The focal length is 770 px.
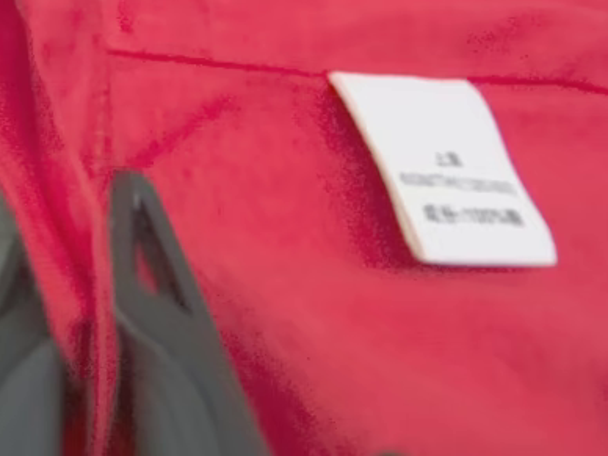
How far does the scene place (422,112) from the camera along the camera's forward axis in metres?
0.13

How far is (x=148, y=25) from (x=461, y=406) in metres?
0.07

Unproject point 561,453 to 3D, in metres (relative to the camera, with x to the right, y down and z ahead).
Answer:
(0.034, 0.030, 0.119)

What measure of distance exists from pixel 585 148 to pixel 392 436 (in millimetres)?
64

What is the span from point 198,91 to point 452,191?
40mm

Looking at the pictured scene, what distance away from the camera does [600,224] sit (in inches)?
5.25

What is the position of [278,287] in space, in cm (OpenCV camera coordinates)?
(-0.4, 0.8, 10.3)

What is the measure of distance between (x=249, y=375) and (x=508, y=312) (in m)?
0.04

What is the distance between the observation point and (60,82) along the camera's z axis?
93 millimetres

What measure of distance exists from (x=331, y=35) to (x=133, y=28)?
3.2 cm

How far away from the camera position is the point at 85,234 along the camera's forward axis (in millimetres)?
85

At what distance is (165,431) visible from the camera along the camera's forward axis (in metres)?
0.07

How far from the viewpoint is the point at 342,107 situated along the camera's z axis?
122 millimetres

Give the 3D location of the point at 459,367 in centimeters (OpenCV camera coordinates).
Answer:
(2.0, 1.9, 11.4)

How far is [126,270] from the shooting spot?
8.3 centimetres

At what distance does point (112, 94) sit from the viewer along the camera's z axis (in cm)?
10.3

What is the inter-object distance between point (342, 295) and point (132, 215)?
33mm

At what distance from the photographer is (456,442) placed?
11.1 centimetres
